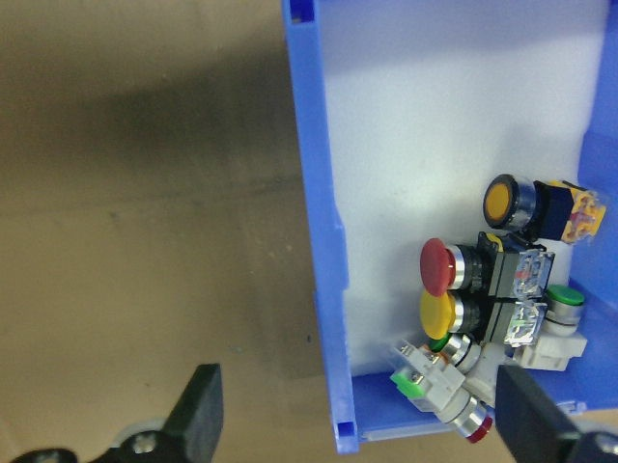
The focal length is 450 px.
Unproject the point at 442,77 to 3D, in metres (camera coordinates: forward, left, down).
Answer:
(0.285, -0.083, -0.099)

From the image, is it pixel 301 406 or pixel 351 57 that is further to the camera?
pixel 301 406

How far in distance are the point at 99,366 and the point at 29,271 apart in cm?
9.0

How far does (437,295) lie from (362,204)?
0.080 m

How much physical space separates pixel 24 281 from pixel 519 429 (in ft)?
1.090

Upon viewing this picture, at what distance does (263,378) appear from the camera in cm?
36.3

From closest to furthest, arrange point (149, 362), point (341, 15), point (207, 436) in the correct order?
point (207, 436) < point (341, 15) < point (149, 362)

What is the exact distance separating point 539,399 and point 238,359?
272 mm

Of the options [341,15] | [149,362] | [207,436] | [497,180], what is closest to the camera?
[207,436]

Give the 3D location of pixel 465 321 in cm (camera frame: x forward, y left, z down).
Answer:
(29.5, -10.1, 5.9)

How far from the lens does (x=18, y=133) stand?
0.285 m

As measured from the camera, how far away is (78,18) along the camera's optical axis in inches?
10.40

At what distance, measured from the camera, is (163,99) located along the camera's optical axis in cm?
28.4

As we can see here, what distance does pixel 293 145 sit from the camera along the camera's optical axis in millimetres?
299

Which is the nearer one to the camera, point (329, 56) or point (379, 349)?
point (329, 56)

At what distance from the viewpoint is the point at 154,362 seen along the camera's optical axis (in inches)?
13.84

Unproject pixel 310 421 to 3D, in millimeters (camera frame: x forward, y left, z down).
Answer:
(381, 2, 162)

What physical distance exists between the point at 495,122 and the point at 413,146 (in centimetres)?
5.6

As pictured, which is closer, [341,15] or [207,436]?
[207,436]

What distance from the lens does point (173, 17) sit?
0.267m

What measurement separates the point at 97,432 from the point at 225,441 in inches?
4.19

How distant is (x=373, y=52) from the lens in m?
0.277

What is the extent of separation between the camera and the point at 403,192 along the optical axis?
312mm
